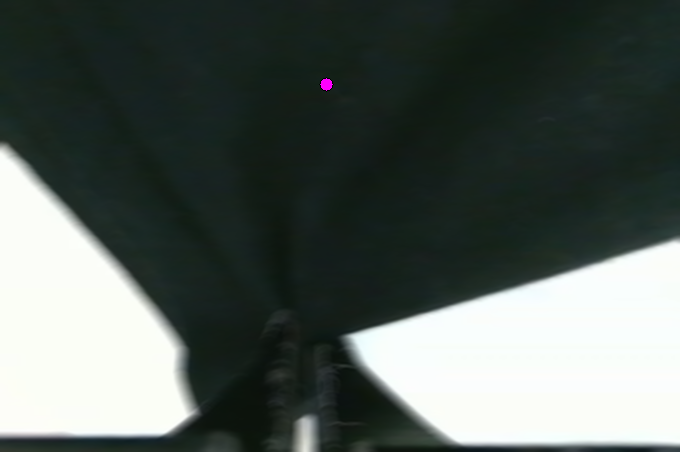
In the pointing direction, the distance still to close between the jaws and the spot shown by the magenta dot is 3.4 centimeters.
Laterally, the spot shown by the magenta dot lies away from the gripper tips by 0.4 centimeters right.
